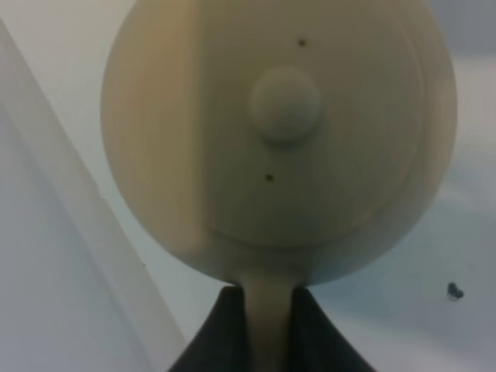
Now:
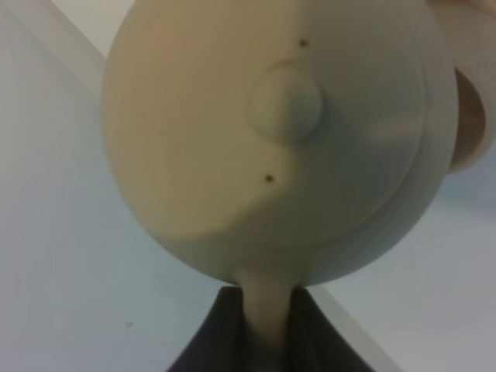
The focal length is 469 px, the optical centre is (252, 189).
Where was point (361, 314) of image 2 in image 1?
hidden
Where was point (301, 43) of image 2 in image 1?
moved
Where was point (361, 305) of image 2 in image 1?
hidden
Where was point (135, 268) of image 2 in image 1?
out of view
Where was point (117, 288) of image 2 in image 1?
out of view
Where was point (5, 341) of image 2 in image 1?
out of view
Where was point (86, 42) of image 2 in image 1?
out of view
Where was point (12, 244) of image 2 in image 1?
out of view
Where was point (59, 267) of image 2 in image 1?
out of view
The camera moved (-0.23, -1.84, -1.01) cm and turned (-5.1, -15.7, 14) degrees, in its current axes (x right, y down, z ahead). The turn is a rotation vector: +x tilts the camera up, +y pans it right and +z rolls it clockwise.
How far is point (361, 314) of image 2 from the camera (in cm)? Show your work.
Same point in image 1: hidden, so can't triangulate
Estimated depth ≈ 35.8 cm
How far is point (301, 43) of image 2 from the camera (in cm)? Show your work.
Same point in image 1: it moved, so can't triangulate
Estimated depth ≈ 9.3 cm
